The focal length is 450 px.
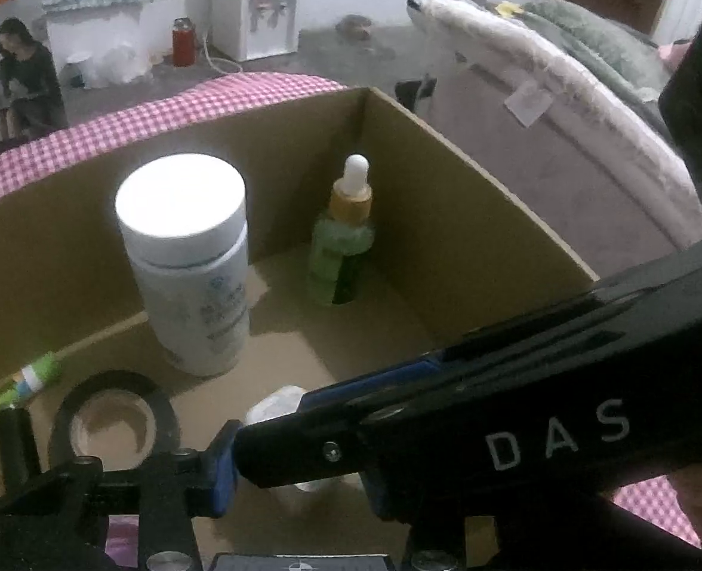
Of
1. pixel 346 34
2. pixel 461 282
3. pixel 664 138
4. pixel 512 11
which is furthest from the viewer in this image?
pixel 346 34

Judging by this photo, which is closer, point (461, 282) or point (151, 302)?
point (151, 302)

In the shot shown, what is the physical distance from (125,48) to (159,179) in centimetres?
152.5

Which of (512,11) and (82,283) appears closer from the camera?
(82,283)

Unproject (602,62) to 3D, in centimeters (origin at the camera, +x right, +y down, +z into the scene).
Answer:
(40.6, -36.0, 56.8)

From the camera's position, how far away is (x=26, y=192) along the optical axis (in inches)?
5.77

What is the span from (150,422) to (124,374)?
1.18 inches

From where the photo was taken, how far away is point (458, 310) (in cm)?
23.8

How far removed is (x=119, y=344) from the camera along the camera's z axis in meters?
0.22

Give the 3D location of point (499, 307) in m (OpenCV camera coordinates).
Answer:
(0.073, 0.010, 0.212)

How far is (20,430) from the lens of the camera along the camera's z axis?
0.545 feet

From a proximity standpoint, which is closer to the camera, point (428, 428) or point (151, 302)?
point (428, 428)

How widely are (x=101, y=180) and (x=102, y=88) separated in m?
1.43

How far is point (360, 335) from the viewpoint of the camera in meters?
0.25

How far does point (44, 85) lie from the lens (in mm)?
731

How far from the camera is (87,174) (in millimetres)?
162

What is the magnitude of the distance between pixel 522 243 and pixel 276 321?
139 mm

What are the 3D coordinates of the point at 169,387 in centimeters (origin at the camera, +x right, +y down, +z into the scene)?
(-9.3, 5.2, 21.3)

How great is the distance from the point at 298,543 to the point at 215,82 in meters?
0.43

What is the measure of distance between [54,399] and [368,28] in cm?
201.2

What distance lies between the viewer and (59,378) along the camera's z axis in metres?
0.20

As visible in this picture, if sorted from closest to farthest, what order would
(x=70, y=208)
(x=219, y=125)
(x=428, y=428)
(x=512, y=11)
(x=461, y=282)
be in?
(x=428, y=428) < (x=70, y=208) < (x=219, y=125) < (x=461, y=282) < (x=512, y=11)

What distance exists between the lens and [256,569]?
0.06 meters
